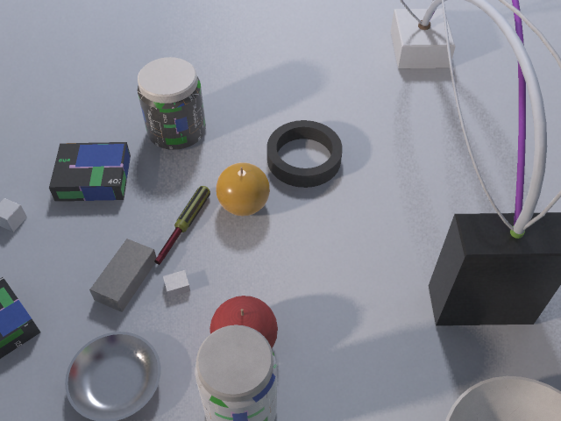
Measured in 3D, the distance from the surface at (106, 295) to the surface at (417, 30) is 61 cm.
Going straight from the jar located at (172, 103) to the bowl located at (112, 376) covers 35 cm.
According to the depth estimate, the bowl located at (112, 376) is 68 cm from the camera.
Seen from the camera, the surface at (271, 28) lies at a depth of 105 cm.
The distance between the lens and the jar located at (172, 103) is 81 cm.
